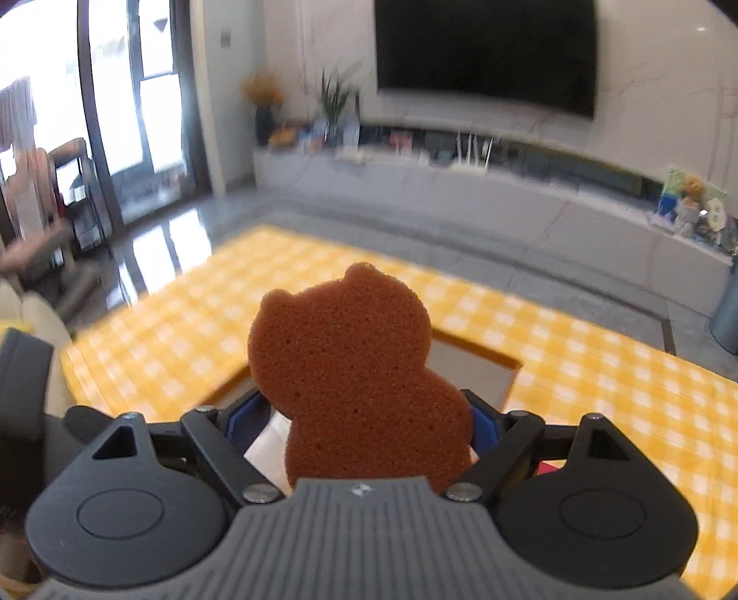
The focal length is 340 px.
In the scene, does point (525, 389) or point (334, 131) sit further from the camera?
point (334, 131)

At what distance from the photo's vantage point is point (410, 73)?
4.868 feet

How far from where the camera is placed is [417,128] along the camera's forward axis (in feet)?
5.731

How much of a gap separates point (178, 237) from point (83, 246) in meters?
0.720

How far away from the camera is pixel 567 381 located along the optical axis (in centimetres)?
39.3

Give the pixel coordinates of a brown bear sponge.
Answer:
(351, 360)

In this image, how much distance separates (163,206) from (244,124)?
34.35 inches

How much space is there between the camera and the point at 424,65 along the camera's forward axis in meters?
1.418

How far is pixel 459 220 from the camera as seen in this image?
166.2 centimetres

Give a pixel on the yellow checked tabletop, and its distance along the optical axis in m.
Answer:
[600, 360], 0.416 m

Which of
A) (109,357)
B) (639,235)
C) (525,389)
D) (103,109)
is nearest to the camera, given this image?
(525,389)

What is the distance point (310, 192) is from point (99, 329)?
1829 mm

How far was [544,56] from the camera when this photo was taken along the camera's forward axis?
1066 mm

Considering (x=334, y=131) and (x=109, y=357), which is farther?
(x=334, y=131)

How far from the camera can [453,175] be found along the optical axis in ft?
5.077

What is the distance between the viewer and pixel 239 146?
2.331m

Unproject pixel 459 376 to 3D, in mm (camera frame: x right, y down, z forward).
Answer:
(90, 63, 322)

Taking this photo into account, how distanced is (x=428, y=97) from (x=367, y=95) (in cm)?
39.7

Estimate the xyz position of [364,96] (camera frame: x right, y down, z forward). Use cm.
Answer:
(-0.3, -129.0, 179.8)
